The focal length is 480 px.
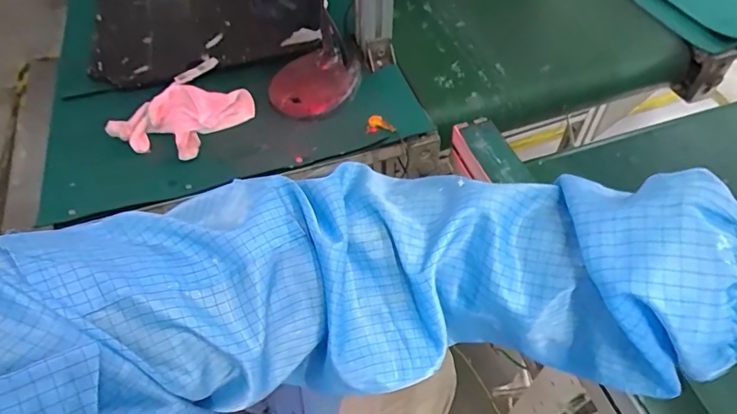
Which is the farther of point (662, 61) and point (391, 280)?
point (662, 61)

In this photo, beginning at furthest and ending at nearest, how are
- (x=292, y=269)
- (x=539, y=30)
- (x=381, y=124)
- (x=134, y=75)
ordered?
(x=539, y=30) > (x=134, y=75) > (x=381, y=124) > (x=292, y=269)

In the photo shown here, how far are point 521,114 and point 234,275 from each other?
0.510 m

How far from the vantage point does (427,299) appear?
24.0cm

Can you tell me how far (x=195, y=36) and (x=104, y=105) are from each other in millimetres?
172

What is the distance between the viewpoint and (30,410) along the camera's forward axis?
0.553ft

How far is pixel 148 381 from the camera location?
21.1 cm

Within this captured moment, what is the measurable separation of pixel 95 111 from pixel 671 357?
25.32 inches

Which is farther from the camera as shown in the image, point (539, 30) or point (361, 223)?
point (539, 30)

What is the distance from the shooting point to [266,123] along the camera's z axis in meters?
0.608

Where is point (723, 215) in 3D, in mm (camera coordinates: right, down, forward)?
(136, 3, 183)

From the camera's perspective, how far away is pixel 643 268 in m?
0.176

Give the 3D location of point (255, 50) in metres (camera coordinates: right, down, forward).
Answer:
(-0.158, -0.221, 0.674)

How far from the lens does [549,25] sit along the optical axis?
739 mm

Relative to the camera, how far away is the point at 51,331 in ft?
0.609

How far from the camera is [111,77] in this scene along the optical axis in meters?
0.641

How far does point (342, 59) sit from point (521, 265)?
485 mm

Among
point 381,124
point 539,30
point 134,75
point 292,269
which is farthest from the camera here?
point 539,30

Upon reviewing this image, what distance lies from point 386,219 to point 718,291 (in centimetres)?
14.4

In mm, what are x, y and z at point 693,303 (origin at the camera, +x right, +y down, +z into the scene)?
(115, 34, 170)

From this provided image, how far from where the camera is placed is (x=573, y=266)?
21.3 centimetres

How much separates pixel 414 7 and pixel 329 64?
0.721ft
